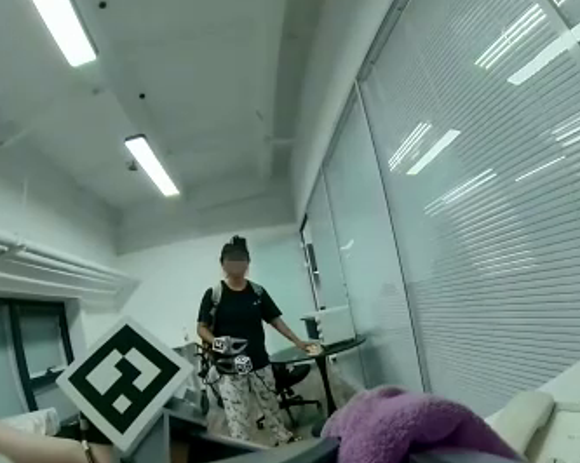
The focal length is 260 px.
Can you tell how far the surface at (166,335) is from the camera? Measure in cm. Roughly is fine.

390 cm.

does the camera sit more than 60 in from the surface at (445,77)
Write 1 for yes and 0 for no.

0

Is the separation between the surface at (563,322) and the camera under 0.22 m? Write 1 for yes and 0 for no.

0

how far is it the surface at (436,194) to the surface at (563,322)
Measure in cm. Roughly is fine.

Approximately 69 cm.

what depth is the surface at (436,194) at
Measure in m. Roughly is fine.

The depth is 0.98 m.

